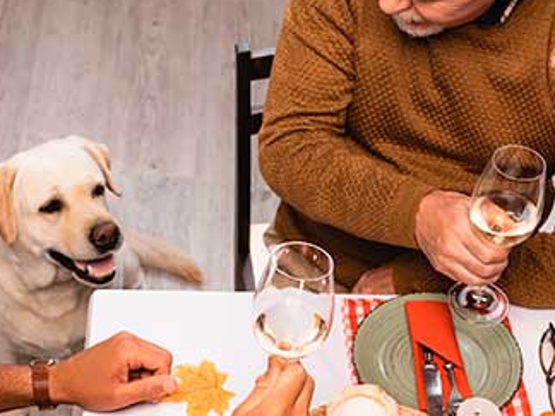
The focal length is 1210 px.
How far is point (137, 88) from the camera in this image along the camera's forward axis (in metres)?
3.76

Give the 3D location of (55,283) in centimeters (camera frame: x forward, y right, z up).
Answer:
(262, -48, -16)

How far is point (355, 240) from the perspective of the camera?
2.33 meters

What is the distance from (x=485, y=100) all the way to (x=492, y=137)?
0.26 feet

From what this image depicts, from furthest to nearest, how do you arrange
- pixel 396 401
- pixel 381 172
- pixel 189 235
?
pixel 189 235 > pixel 381 172 > pixel 396 401

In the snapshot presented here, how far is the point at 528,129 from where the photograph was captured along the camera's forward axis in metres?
2.12

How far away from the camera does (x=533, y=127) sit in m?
2.12

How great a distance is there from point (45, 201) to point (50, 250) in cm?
14

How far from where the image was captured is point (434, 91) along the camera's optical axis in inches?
83.2

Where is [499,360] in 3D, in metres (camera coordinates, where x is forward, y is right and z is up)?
(1.85, 0.34, -0.23)

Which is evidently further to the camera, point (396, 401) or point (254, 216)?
point (254, 216)

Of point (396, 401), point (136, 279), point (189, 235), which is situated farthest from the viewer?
point (189, 235)

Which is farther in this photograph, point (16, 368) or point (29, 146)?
point (29, 146)

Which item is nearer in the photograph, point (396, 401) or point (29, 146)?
point (396, 401)

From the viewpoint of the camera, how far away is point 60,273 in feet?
8.51

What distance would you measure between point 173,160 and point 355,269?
131 centimetres

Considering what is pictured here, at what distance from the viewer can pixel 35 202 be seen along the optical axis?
242 centimetres

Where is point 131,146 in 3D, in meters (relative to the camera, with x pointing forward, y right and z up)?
(3.58, -0.43, 0.18)

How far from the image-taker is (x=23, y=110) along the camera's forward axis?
3640 millimetres

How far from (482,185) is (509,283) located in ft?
0.96

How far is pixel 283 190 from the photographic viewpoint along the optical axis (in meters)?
2.19

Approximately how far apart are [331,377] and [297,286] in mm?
362

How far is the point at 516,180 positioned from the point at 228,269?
161 cm
